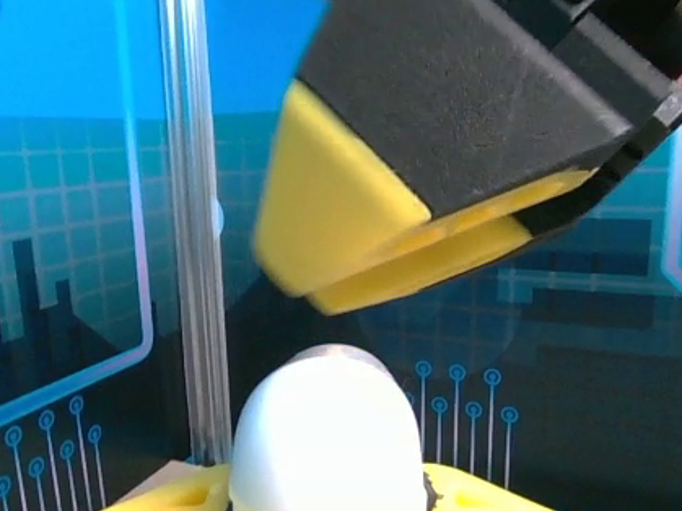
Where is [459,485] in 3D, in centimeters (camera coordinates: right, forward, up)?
(1.5, 8.2, -3.0)

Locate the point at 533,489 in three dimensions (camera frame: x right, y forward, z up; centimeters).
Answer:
(19.9, 65.3, -24.2)

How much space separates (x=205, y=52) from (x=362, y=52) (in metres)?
0.65

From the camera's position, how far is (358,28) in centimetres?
10.9

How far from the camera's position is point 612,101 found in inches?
4.21

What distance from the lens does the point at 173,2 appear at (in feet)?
2.26

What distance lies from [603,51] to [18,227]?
1.787 feet

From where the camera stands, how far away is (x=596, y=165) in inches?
4.43

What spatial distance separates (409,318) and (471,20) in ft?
1.91

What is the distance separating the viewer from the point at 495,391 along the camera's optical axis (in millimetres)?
653

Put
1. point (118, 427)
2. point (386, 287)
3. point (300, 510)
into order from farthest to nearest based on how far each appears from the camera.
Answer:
point (118, 427)
point (386, 287)
point (300, 510)

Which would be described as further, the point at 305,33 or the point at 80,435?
the point at 305,33

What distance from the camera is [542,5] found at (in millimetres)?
111

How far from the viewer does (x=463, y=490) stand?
8.0 centimetres

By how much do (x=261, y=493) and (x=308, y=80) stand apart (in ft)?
0.23

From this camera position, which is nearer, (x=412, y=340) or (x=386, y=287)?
(x=386, y=287)

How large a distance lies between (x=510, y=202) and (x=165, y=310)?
661 mm

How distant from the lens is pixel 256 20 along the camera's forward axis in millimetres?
688

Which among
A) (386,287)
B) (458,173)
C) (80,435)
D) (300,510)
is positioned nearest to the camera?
(300,510)

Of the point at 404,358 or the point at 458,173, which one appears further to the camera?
the point at 404,358

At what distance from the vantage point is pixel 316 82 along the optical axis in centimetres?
10.9

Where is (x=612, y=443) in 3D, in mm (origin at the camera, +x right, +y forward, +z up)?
(263, 614, -182)

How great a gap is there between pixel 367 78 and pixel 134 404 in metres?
0.65
